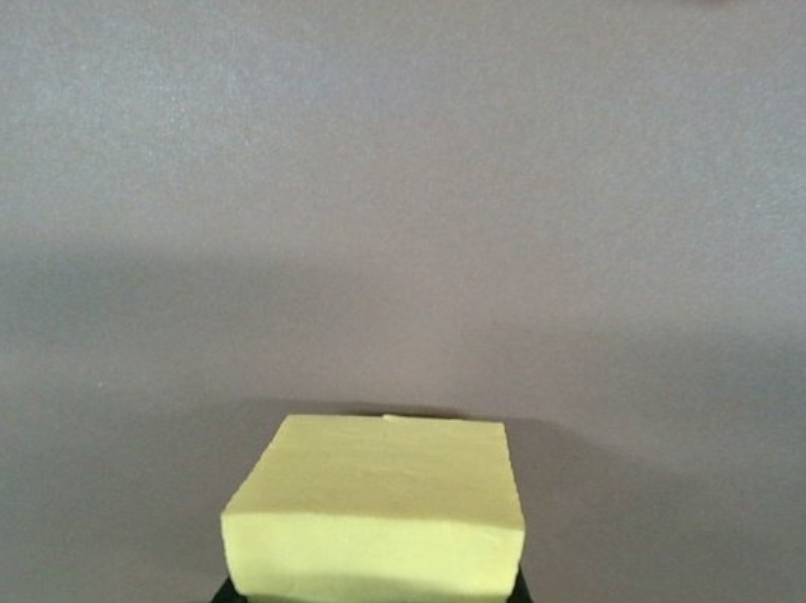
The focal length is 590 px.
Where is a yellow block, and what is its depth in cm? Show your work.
Location: (374, 530)
Endpoints: (230, 572), (516, 572)
Apparent size = 516 − 230 = 286 px
True size ≈ 6.0 cm
Depth = focal length × true size / apparent size = 590 × 6.0 / 286 = 12.4 cm
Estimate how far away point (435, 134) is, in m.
0.180
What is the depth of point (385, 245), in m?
0.189
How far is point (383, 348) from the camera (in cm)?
19.7
